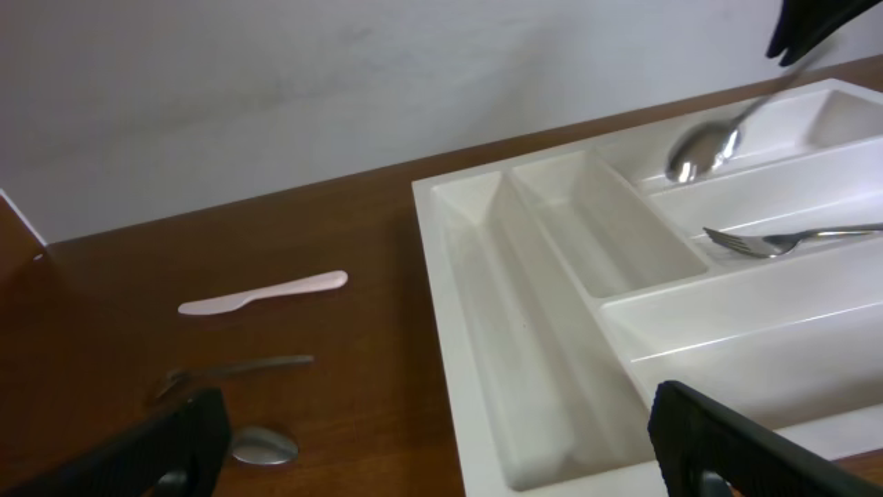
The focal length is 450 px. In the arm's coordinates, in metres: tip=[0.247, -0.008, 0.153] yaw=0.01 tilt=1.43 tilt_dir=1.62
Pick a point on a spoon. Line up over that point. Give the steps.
Spoon: pixel (262, 447)
Going straight down, the gripper lands: below the picture
Error right in the picture ~ -0.146 m
Error up in the picture ~ 0.099 m
Picture right, in the arm's axes = (cos(yaw), sin(yaw)) = (cos(0.01), sin(0.01)) = (1.000, 0.010)
Picture up, in the arm's axes = (-sin(yaw), cos(yaw)) = (-0.010, 1.000)
Move = error right * picture right + error up * picture up = -0.146 * (1.000, 0.010) + 0.099 * (-0.010, 1.000) = (-0.147, 0.098) m
Goal = tip + move = (0.247, -0.008) + (-0.147, 0.098) = (0.100, 0.090) m
Length of the move = sqrt((-0.147)**2 + 0.098**2) = 0.177 m
Lined up already (within 0.02 m)? 0.177 >= 0.02, so no
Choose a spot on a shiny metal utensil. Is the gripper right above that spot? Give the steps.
Shiny metal utensil: pixel (770, 246)
Going straight down, the gripper lands: below the picture
Error right in the picture ~ 0.222 m
Error up in the picture ~ 0.222 m
Picture right, in the arm's axes = (cos(yaw), sin(yaw)) = (cos(0.01), sin(0.01)) = (1.000, 0.010)
Picture up, in the arm's axes = (-sin(yaw), cos(yaw)) = (-0.010, 1.000)
Move = error right * picture right + error up * picture up = 0.222 * (1.000, 0.010) + 0.222 * (-0.010, 1.000) = (0.220, 0.224) m
Goal = tip + move = (0.247, -0.008) + (0.220, 0.224) = (0.467, 0.216) m
Length of the move = sqrt(0.220**2 + 0.224**2) = 0.314 m
Lined up (within 0.02 m)? 0.314 >= 0.02, so no
